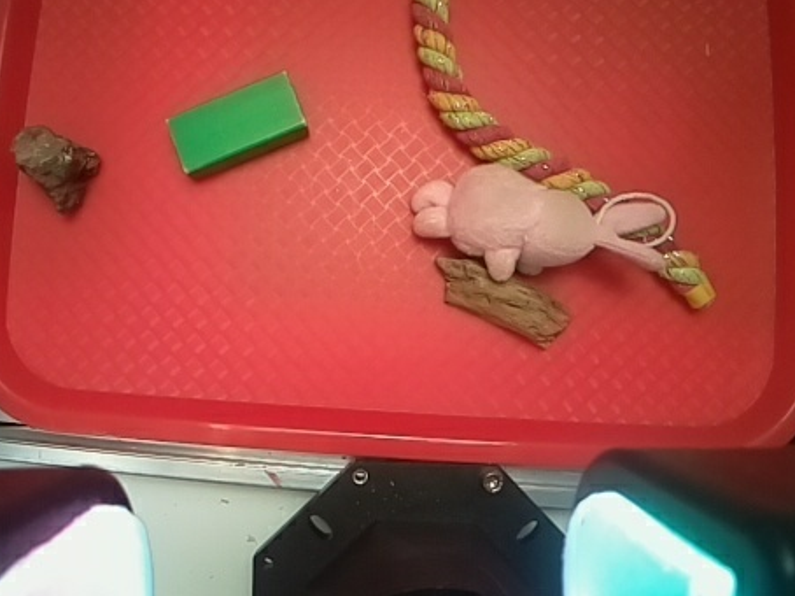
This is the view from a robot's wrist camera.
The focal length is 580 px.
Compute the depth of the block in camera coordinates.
29 cm
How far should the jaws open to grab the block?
3 cm
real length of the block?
6 cm
